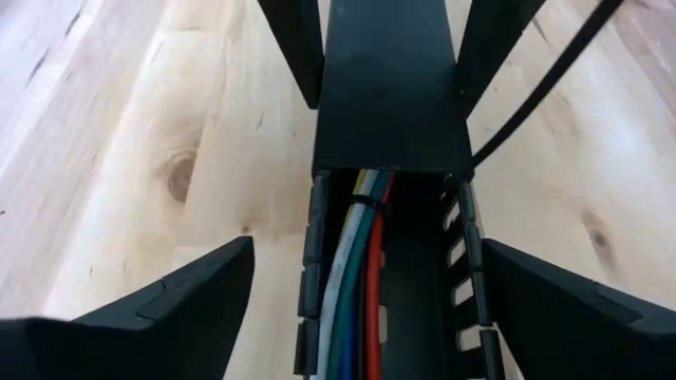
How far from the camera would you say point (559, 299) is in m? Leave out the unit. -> 0.074
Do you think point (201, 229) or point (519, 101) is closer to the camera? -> point (201, 229)
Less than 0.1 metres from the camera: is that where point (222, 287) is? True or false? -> True.
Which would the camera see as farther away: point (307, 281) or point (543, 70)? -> point (543, 70)
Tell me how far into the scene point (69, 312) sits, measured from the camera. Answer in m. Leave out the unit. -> 0.128
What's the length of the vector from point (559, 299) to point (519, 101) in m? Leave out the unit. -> 0.144
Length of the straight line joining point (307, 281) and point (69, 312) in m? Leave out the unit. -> 0.102
